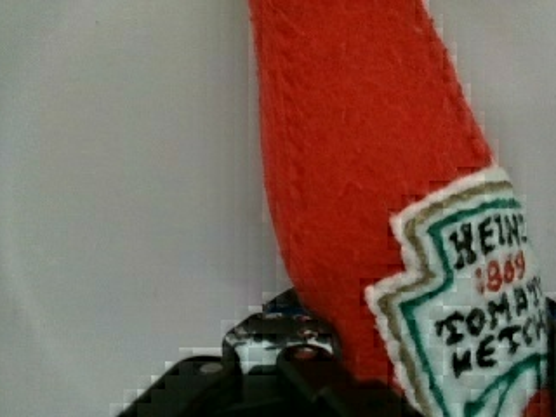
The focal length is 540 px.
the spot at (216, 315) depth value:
18 centimeters
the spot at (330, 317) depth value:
13 centimeters
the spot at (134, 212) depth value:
18 centimeters
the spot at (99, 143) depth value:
18 centimeters
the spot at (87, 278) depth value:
18 centimeters
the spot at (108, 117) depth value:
17 centimeters
